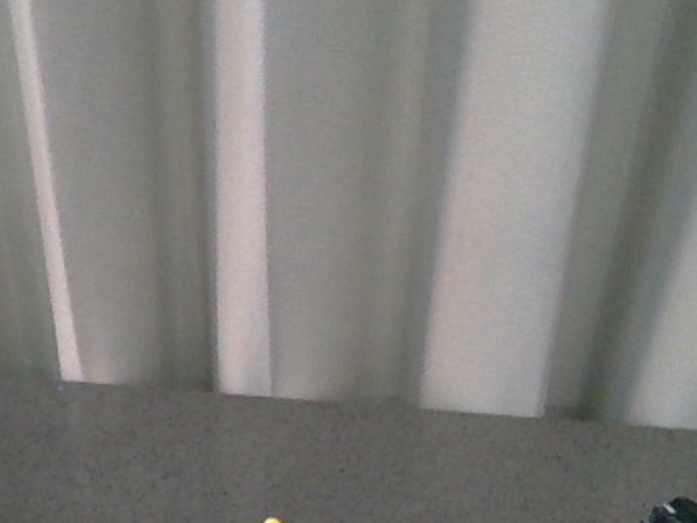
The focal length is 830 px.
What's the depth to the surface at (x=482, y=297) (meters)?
0.62 meters, roughly.
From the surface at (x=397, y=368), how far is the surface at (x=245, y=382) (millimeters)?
Estimated: 125 millimeters.
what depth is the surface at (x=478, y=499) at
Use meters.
Around 0.55 meters.
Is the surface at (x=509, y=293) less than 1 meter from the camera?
yes
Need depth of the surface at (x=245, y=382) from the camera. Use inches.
About 26 inches.
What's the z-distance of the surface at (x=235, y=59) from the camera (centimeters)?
About 55 centimeters from the camera.
